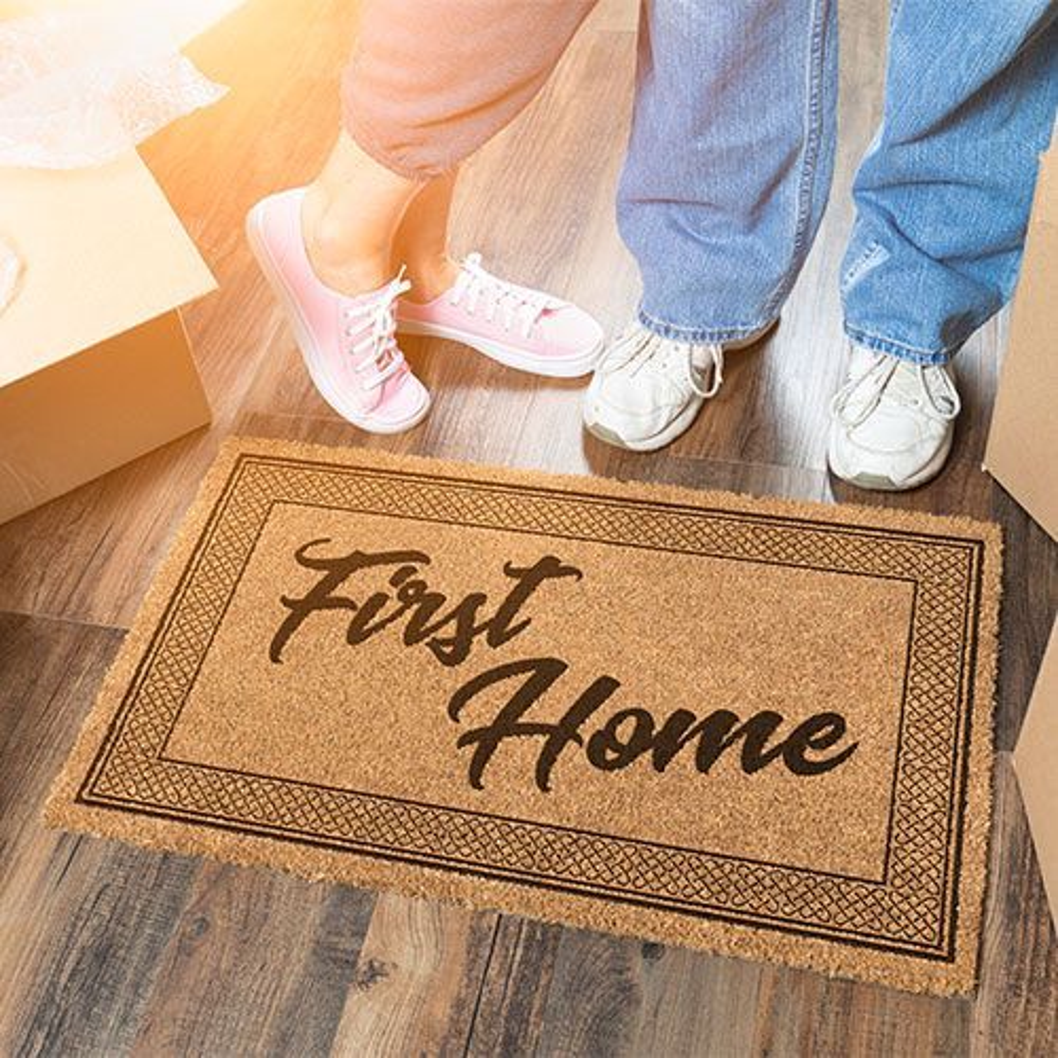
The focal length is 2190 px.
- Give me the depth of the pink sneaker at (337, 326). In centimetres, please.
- About 195.0 cm.
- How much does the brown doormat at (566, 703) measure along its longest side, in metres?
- About 0.697 m.
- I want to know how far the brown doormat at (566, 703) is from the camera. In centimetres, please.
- About 175.5 cm.
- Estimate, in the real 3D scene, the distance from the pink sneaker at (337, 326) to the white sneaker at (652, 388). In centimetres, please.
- About 28.6 cm.
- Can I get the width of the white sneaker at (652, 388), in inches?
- About 4.0 in.
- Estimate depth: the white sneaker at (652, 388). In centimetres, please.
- About 191.7 cm.
